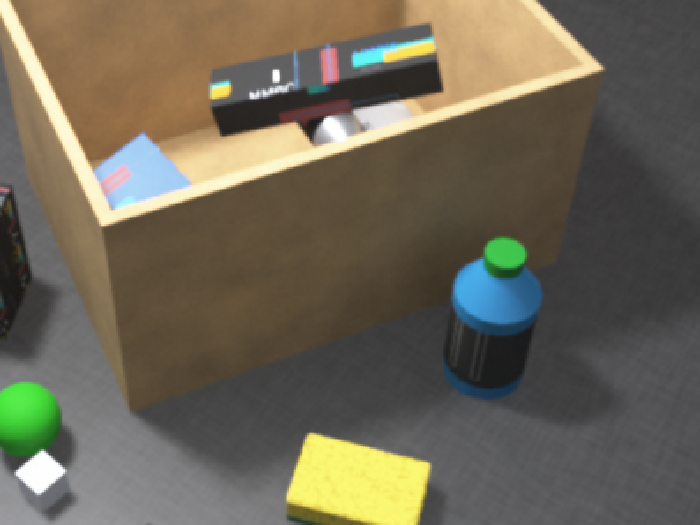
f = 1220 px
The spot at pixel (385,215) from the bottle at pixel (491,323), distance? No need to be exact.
I get 11 cm.
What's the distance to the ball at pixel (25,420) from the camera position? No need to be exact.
I'd estimate 91 cm.
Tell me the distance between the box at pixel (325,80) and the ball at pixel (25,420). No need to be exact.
Around 36 cm, point to point.
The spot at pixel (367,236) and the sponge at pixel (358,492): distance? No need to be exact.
The distance is about 20 cm.
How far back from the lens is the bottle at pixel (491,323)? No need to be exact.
Its depth is about 93 cm.
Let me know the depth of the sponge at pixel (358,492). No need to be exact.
About 91 cm from the camera.
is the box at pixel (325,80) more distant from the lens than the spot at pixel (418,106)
no
